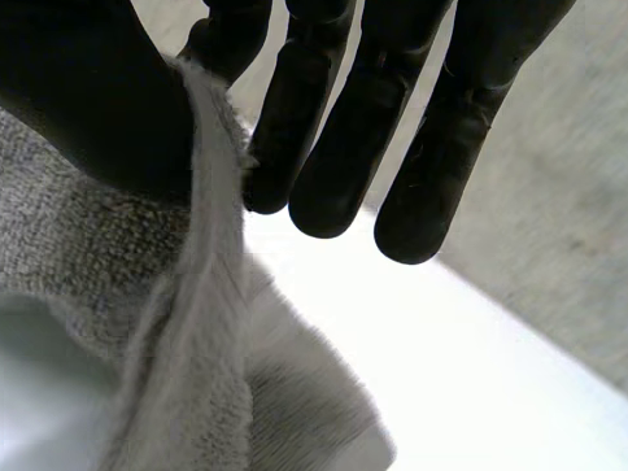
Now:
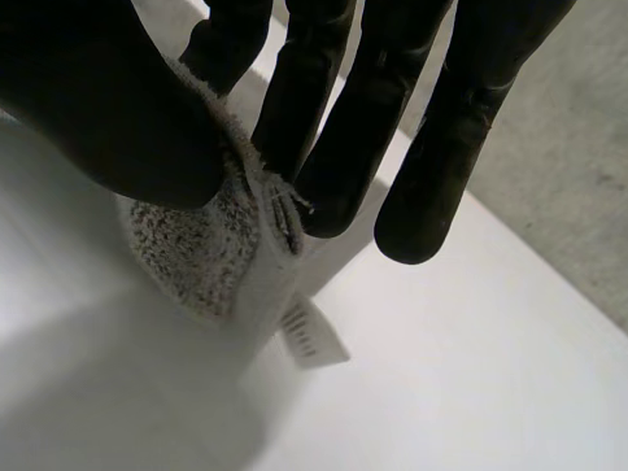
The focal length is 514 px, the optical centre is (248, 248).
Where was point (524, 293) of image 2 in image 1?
[520, 370]
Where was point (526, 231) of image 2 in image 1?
[509, 301]
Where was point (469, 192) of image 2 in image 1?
[448, 268]
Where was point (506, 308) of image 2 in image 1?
[506, 389]
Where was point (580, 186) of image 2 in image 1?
[554, 253]
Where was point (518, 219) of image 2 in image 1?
[500, 291]
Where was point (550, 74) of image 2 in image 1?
[508, 152]
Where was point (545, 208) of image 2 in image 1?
[525, 277]
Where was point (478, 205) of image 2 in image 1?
[461, 279]
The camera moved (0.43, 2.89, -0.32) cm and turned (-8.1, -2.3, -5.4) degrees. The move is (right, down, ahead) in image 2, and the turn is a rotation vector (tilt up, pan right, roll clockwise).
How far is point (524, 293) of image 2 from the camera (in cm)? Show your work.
Same point in image 1: (520, 370)
Lens distortion: small
Corrected for the turn = (520, 370) rotated by (8.1, 2.3, 5.4) degrees = (530, 323)
Parallax in y = 323 - 293 = 30 px
Pixels from centre = 323 - 248 = 75 px
Depth = (focal length × move down - pixels from centre × move ahead) / parallax = (514 × 2.89 - 75 × (-0.32)) / 30 = (1485.46 - (-24)) / 30 = 1509.46 / 30 = 50.3 cm
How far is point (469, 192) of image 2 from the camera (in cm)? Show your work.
Same point in image 1: (448, 268)
Lens distortion: small
Corrected for the turn = (448, 268) rotated by (8.1, 2.3, 5.4) degrees = (473, 215)
Parallax in y = 215 - 192 = 23 px
Pixels from centre = 215 - 248 = -33 px
Depth = (focal length × move down - pixels from centre × move ahead) / parallax = (514 × 2.89 - (-33) × (-0.32)) / 23 = (1485.46 - 10.56) / 23 = 1474.9 / 23 = 64.1 cm
